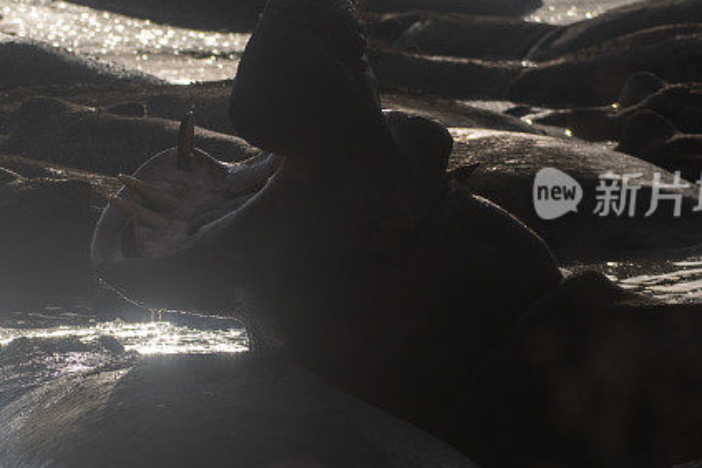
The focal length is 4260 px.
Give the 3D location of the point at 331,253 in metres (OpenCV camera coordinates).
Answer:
(-0.04, 0.04, 8.94)

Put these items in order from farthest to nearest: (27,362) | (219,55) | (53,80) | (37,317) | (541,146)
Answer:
(219,55)
(53,80)
(541,146)
(37,317)
(27,362)

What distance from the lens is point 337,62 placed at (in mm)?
8499

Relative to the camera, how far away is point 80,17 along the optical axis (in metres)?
28.6

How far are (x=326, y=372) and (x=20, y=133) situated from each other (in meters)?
8.63

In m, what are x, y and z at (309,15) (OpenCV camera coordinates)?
(-0.08, -0.43, 8.47)

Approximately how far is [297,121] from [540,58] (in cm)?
1678

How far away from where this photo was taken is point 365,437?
888 centimetres

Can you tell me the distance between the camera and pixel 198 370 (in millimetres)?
9685

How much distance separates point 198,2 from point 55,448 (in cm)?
1982

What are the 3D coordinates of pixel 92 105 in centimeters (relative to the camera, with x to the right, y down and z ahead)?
(-113, -56, 1858)

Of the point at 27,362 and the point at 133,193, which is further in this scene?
the point at 27,362

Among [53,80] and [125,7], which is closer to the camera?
[53,80]

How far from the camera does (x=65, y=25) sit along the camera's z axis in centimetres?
2781

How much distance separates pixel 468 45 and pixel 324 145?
685 inches

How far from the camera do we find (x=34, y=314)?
44.1 ft

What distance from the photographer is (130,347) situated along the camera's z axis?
1225 centimetres

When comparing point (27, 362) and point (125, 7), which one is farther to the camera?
point (125, 7)

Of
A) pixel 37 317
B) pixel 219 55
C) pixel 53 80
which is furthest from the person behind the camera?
pixel 219 55

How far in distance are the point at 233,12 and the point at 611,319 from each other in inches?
780

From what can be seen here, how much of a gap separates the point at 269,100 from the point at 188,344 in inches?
155

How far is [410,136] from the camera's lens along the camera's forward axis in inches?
355

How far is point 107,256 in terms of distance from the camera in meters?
9.05
